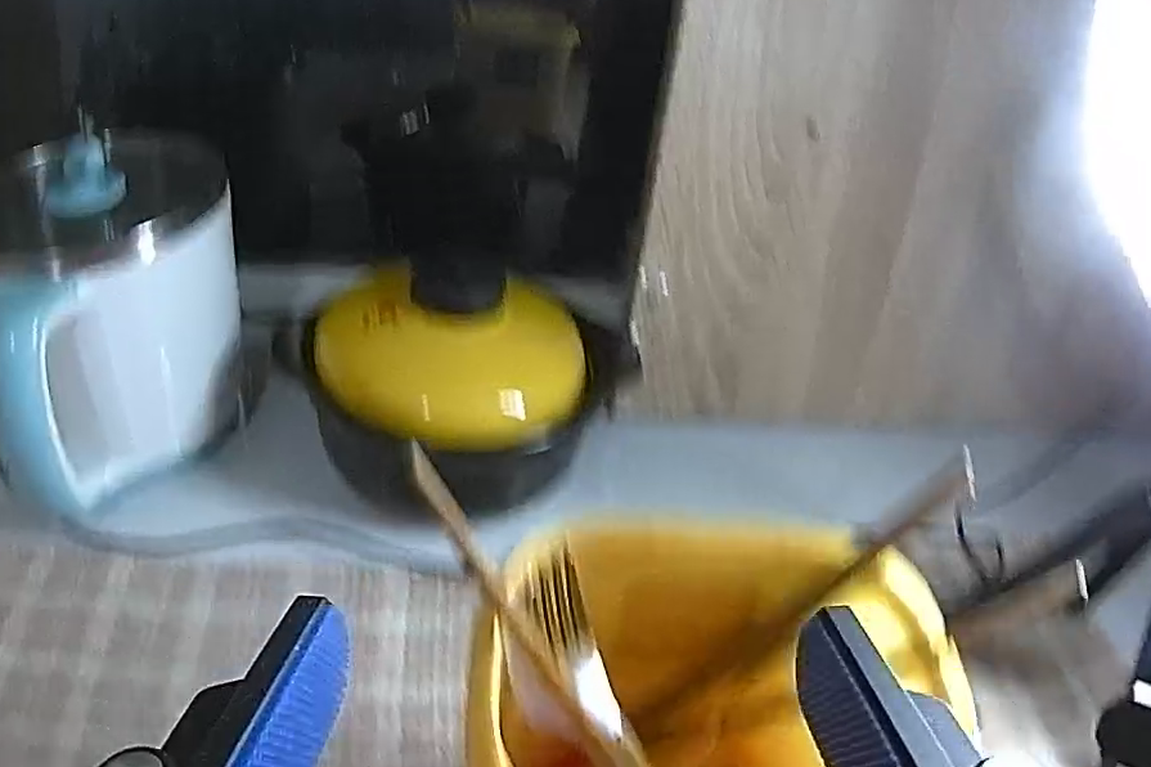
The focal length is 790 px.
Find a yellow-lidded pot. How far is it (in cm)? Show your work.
Position in the image: (458, 367)
Edge pixels: (312, 345), (587, 374)
Apparent span = √((587 − 312)² + (374 − 345)²) = 277 px
Actual span ≈ 14.3 cm
Depth = focal length × actual span ÷ apparent span = 790 × 14.3 ÷ 277 = 40.8 cm
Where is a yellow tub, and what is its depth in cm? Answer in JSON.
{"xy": [673, 617], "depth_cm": 26.8}
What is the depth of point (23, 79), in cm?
43.0
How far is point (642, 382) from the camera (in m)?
0.505
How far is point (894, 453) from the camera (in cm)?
53.6
